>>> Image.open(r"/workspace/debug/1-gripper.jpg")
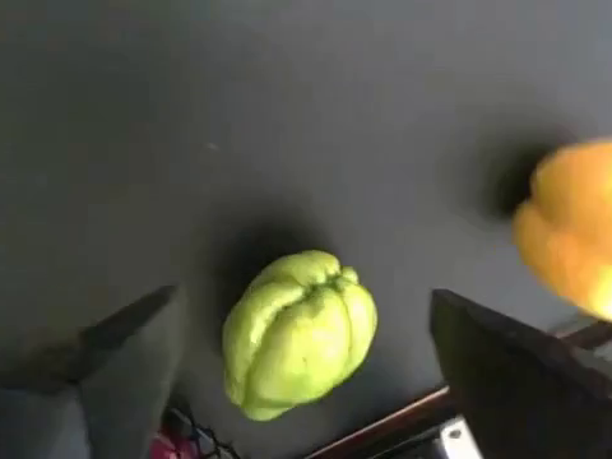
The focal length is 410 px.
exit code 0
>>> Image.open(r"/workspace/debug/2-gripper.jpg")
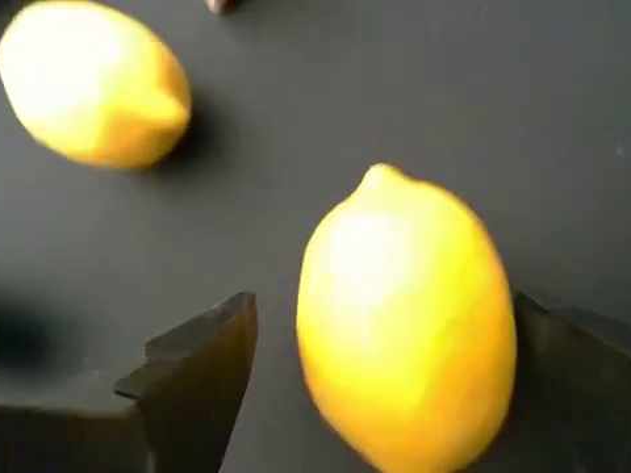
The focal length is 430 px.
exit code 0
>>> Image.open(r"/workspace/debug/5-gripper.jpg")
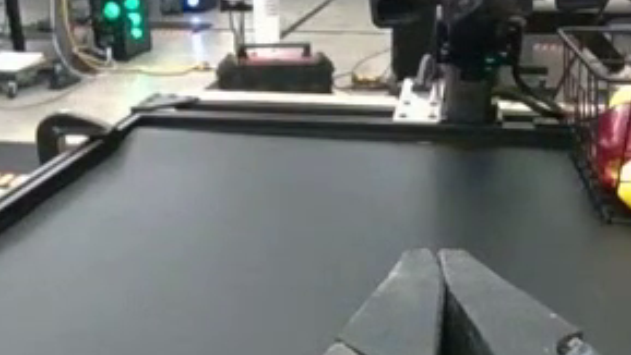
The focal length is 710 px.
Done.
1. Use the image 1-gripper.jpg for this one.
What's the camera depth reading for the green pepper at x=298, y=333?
14.4 cm
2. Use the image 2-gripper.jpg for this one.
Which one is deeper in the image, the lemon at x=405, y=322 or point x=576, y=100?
Point x=576, y=100
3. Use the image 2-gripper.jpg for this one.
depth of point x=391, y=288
8.2 cm
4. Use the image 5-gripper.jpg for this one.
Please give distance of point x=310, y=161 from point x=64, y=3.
415.1 cm
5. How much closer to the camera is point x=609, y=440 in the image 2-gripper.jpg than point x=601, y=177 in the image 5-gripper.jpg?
54.4 cm
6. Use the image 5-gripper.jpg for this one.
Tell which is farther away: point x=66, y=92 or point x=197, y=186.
Point x=66, y=92
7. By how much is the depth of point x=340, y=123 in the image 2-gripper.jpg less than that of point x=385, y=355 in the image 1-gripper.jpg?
13.1 cm
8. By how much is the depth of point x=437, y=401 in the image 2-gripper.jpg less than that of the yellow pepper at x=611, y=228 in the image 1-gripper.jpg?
9.5 cm
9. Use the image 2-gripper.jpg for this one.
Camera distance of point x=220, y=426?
8.6 cm
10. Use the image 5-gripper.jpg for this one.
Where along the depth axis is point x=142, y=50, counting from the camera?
498.0 cm
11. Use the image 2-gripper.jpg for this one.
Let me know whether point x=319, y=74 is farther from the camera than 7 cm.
Yes
